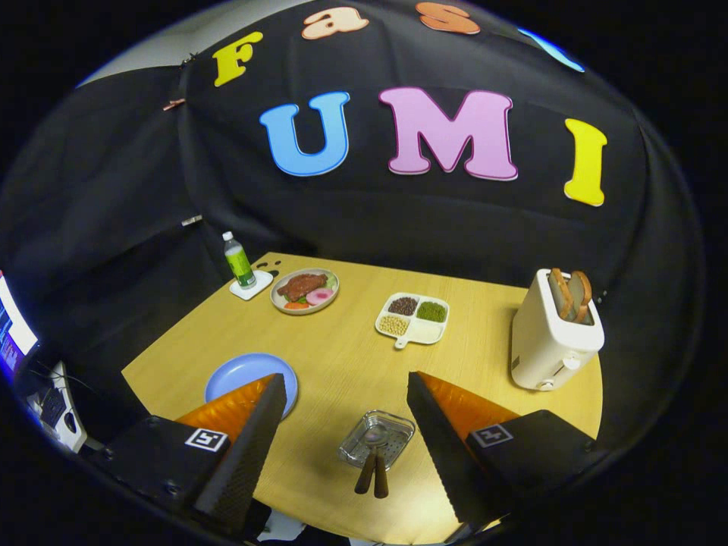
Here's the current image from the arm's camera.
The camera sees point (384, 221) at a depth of 75.4 cm.
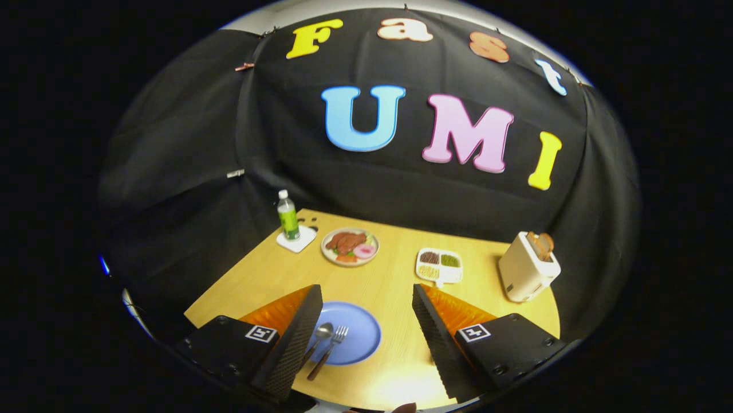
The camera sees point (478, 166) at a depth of 63.1 cm.
